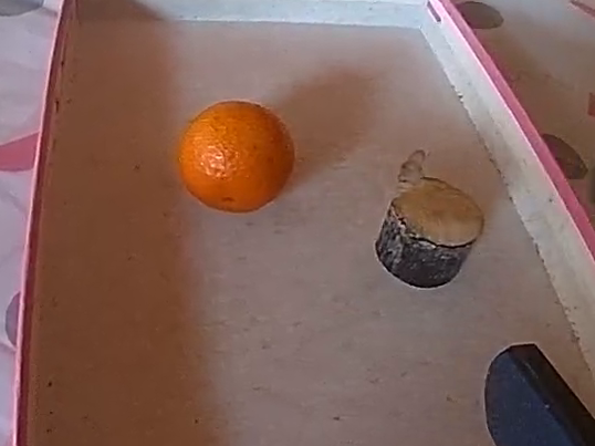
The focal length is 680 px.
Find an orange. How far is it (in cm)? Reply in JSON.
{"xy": [235, 154], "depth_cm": 22.3}
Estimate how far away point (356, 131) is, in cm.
28.7
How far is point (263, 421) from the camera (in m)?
0.188
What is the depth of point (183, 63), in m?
0.309
